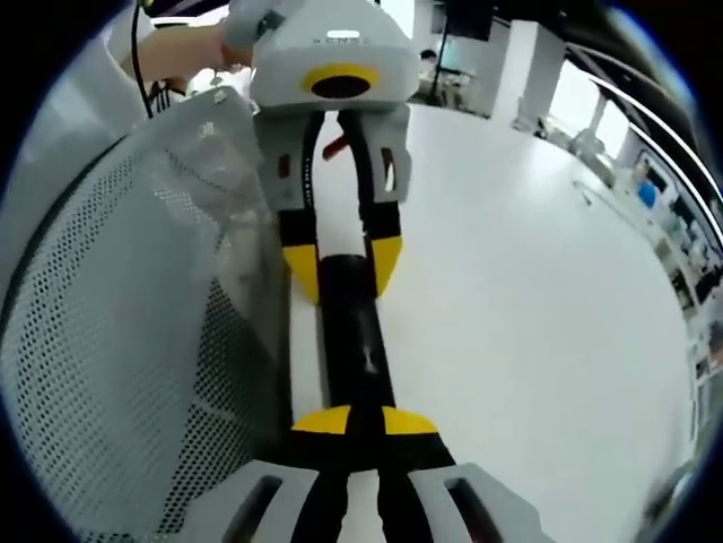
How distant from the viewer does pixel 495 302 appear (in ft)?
0.619

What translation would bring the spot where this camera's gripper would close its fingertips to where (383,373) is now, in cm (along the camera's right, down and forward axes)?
(0.2, -0.4, 1.4)

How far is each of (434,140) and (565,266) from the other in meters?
0.328

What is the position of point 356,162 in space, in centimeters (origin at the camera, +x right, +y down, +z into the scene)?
(-0.3, -8.3, 13.9)

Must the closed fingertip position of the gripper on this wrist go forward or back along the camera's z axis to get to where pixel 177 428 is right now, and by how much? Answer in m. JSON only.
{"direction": "back", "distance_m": 0.032}

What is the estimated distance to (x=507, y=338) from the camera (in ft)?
0.558

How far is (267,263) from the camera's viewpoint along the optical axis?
0.214 metres

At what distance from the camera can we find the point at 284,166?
0.407 feet

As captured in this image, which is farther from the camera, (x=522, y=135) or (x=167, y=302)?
(x=522, y=135)

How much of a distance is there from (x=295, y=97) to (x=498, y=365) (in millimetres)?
215

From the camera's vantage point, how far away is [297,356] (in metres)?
0.154

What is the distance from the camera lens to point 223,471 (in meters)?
0.106

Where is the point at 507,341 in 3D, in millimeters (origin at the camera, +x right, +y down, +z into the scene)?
(121, 41, 169)

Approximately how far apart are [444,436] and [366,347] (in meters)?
0.081

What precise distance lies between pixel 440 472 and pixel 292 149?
0.163 meters

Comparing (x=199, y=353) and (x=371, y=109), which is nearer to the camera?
(x=371, y=109)

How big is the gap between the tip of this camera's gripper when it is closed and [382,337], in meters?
0.041

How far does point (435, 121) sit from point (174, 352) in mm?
662

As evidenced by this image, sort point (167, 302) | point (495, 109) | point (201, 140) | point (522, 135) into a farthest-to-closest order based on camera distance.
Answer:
point (495, 109), point (522, 135), point (201, 140), point (167, 302)

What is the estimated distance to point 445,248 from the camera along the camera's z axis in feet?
0.719

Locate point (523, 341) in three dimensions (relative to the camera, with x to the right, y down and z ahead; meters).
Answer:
(0.139, 0.043, 0.169)

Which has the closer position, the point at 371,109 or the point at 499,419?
the point at 371,109

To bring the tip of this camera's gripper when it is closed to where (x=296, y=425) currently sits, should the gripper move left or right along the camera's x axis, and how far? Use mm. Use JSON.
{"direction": "left", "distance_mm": 37}

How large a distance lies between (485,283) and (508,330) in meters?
0.049

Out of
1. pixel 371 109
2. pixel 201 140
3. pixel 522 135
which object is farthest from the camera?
pixel 522 135

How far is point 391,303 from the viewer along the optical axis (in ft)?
0.600

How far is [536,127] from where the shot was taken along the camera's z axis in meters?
1.731
